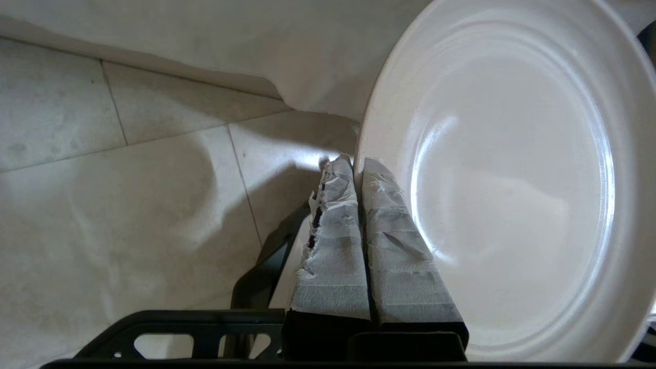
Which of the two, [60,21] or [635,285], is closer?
[635,285]

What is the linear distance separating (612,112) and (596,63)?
3.0cm

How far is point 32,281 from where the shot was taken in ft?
1.914

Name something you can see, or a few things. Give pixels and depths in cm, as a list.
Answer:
- plate [513,179]: 17.1 cm

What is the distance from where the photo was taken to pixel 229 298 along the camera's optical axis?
69.7cm

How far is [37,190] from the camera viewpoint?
1.895ft

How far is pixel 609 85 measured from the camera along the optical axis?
0.171 metres

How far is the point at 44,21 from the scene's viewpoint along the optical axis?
38.0cm

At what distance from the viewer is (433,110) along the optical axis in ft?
0.508

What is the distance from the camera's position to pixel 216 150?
0.670 metres

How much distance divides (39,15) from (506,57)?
1.556ft

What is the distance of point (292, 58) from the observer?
336 mm

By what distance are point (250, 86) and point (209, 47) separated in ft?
0.980

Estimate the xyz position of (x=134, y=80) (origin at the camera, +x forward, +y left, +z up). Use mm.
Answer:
(616, 364, 202)

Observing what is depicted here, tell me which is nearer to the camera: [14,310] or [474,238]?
[474,238]

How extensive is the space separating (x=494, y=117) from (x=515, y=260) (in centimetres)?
7.5

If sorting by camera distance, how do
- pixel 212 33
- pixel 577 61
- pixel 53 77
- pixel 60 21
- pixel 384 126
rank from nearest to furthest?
pixel 384 126 → pixel 577 61 → pixel 212 33 → pixel 60 21 → pixel 53 77

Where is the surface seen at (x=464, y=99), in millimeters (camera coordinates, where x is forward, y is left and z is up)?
(159, -65, 43)
